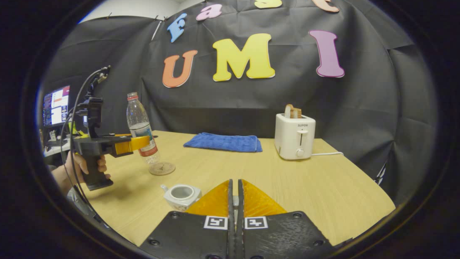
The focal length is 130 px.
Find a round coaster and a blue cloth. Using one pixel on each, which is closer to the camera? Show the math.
Round coaster: at (162, 168), depth ≈ 37.0 cm
Blue cloth: at (234, 143), depth ≈ 61.0 cm
Comparison: 37.0 < 61.0
Closer: round coaster
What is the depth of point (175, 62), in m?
0.855
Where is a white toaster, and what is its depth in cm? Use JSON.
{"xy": [294, 129], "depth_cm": 41.4}
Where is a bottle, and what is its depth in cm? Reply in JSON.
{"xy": [138, 121], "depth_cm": 25.6}
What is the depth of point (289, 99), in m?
0.607
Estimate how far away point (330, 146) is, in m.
0.508
